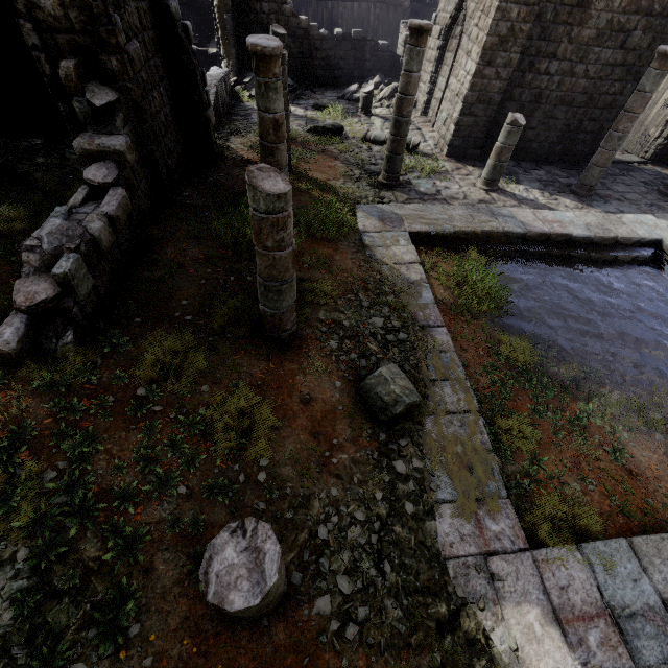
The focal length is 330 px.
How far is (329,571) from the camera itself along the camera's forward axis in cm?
366

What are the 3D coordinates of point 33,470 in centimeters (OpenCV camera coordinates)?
(-297, 135, 331)

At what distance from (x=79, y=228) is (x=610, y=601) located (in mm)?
7888

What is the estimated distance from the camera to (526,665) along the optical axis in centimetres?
350

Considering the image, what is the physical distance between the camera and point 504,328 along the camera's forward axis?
735 centimetres

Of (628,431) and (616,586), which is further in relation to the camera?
(628,431)

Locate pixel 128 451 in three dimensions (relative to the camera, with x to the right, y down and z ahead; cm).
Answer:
(-231, 132, 376)

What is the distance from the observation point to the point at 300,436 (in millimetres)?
4535

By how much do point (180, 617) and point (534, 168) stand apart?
16.5m

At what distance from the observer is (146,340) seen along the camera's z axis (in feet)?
15.5

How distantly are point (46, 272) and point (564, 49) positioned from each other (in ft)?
51.1

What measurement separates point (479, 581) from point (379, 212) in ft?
26.8

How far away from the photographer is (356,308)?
261 inches

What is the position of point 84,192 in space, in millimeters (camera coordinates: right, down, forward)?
(-3897, -2205, 5207)

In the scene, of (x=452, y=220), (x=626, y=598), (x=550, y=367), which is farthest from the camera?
(x=452, y=220)

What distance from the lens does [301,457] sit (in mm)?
4375

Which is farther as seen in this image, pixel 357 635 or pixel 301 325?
pixel 301 325

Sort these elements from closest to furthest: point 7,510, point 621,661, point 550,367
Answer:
1. point 7,510
2. point 621,661
3. point 550,367

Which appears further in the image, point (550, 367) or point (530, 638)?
point (550, 367)

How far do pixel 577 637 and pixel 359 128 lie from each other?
1642 cm

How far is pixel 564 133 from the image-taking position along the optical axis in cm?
1294

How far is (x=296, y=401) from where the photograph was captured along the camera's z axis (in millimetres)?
4836

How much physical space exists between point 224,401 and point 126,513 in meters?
1.56
